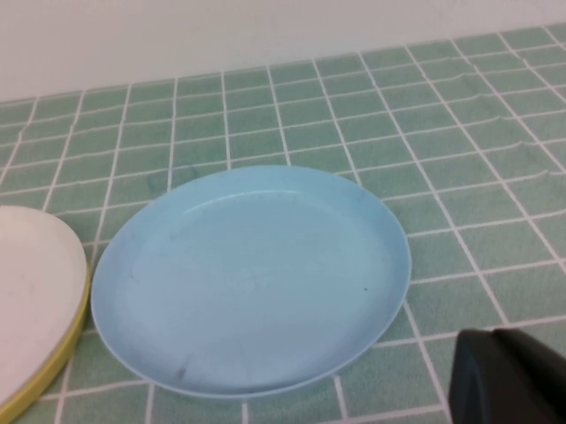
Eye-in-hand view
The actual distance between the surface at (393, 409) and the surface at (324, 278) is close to nine centimetres.
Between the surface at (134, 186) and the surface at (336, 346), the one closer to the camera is the surface at (336, 346).
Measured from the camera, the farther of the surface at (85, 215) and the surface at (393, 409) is the surface at (85, 215).
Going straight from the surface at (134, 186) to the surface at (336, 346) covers twenty-one centimetres.
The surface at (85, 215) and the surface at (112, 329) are twelve centimetres apart.
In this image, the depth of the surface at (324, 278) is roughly thirty-three centimetres.
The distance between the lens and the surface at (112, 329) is thirty centimetres.
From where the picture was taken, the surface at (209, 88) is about fifty-one centimetres away.
